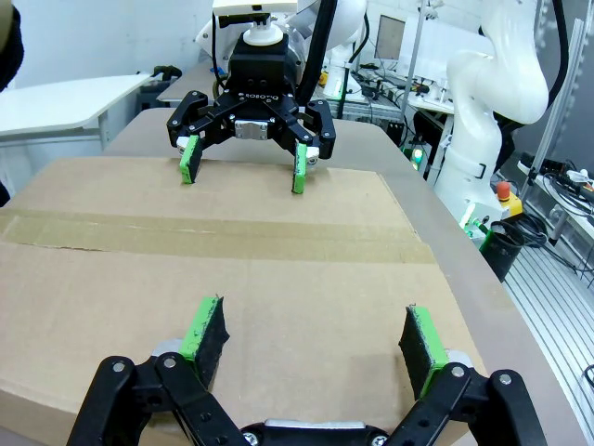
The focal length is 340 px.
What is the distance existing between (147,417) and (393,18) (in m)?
2.319

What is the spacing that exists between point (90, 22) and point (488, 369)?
8.225ft

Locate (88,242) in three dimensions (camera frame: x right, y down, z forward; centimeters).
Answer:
(-13.7, 0.9, 19.1)

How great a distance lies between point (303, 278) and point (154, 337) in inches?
3.41

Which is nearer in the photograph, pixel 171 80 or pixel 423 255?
pixel 423 255

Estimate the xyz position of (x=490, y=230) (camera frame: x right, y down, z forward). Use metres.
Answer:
(0.362, 0.006, 0.560)

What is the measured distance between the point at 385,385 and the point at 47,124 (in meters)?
0.928

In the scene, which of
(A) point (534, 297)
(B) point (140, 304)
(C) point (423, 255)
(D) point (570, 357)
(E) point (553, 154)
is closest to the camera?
(B) point (140, 304)

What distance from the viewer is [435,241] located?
1.367 ft

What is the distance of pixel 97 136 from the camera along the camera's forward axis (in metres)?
0.897

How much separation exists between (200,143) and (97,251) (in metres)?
0.132

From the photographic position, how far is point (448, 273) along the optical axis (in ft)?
1.200

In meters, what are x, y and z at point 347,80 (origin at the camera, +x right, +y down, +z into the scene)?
(0.229, -0.671, 1.424)

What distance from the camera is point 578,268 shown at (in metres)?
0.639

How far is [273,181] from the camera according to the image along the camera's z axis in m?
0.282

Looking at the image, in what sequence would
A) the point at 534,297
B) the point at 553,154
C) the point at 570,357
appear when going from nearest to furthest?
the point at 570,357
the point at 534,297
the point at 553,154

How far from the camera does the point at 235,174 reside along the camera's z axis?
288 millimetres

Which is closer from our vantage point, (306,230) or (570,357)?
(306,230)

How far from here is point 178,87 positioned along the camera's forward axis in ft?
5.098

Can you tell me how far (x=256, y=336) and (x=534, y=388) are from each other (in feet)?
0.897

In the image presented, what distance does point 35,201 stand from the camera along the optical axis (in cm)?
22.1

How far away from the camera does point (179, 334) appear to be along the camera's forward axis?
14.6 centimetres

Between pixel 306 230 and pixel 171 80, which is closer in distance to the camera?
pixel 306 230
